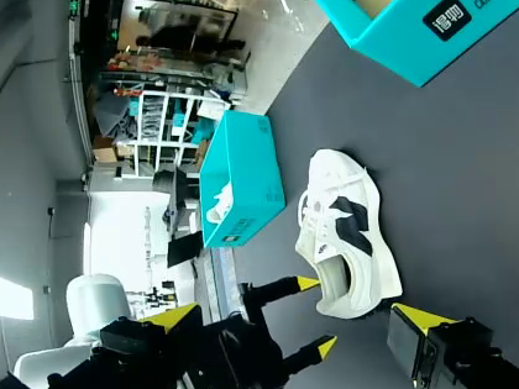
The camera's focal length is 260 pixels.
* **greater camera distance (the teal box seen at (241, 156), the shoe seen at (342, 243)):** teal box
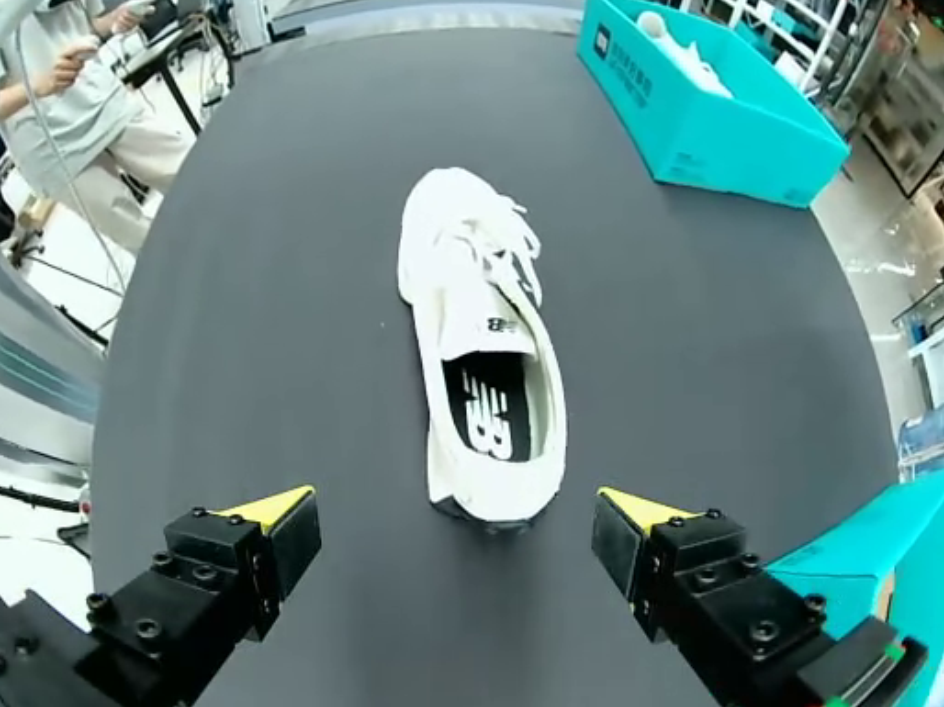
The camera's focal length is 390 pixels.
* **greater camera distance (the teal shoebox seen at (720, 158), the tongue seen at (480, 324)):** teal shoebox
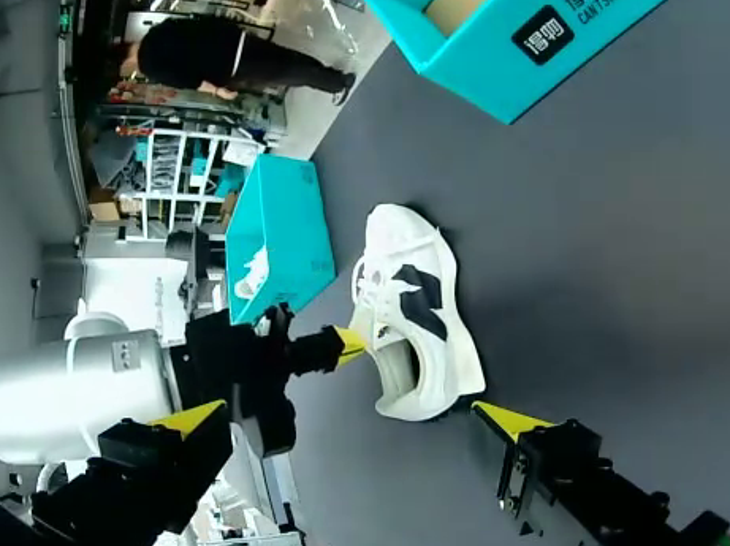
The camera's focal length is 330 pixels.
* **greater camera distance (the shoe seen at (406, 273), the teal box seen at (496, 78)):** shoe
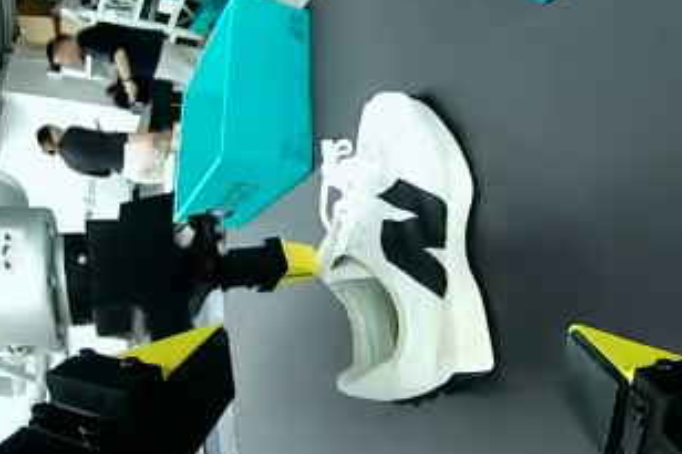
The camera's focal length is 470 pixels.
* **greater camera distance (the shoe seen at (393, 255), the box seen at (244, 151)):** box
